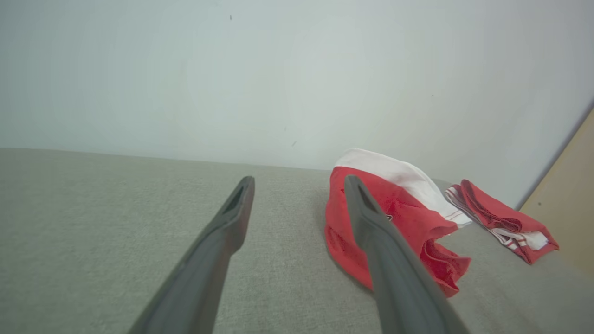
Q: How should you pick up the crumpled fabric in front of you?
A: Pinch a raised fold gently between your fingers and lift slowly so it doesn't snag or drag.
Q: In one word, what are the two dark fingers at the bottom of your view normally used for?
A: Gripping
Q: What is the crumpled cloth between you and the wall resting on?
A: It is resting on the flat grey surface.
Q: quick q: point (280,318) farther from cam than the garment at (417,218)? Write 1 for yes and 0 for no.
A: 0
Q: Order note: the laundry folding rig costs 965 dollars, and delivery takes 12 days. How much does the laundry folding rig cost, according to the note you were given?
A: 965 dollars
